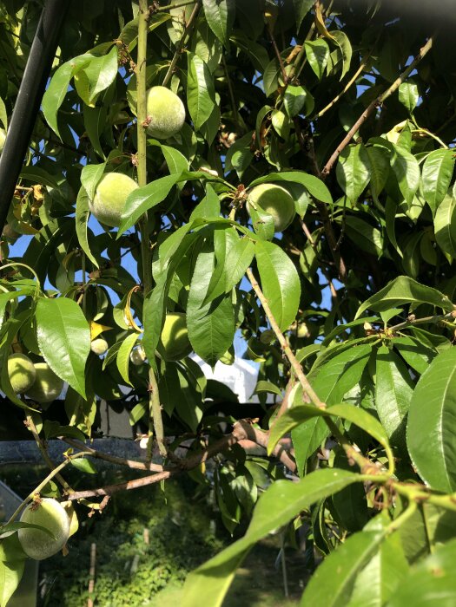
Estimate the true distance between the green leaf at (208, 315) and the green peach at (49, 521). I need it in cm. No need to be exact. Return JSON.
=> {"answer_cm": 29}
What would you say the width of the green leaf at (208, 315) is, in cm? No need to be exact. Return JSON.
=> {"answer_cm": 4}
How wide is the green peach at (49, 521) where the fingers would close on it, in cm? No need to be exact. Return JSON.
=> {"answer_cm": 5}
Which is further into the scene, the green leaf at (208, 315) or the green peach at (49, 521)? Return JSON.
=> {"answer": "green peach"}
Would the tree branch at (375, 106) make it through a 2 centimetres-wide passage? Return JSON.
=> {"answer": true}
